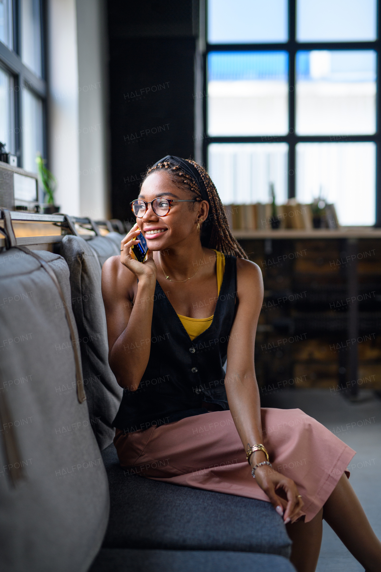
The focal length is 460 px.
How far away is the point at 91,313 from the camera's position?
1.28m

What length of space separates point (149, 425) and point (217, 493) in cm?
25

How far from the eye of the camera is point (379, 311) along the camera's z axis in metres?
3.46

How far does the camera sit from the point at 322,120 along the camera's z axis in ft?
12.7

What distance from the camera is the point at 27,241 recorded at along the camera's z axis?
106cm

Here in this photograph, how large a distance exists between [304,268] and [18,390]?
306 centimetres

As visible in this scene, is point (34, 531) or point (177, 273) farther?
point (177, 273)

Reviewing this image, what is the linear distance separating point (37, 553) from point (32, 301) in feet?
1.32

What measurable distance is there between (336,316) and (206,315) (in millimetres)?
2403

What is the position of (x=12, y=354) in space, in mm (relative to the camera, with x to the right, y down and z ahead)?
(-288, 111, 739)

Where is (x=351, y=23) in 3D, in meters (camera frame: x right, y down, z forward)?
(1.34, -2.18, 3.79)

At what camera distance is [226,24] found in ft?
12.6

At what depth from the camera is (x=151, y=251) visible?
1320 millimetres

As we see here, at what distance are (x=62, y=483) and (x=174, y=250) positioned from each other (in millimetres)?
780

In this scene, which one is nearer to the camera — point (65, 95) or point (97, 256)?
point (97, 256)

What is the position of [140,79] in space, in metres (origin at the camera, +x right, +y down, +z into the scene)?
(-0.37, -1.53, 3.38)

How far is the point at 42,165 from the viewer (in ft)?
7.80

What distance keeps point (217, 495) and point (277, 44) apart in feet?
12.3

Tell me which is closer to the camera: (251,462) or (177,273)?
(251,462)

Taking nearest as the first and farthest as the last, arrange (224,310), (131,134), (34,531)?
(34,531) < (224,310) < (131,134)

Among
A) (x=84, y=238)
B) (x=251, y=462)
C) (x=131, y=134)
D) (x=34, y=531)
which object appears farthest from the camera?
(x=131, y=134)

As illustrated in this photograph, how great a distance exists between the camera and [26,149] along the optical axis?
2.56 metres

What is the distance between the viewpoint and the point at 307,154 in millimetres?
3910
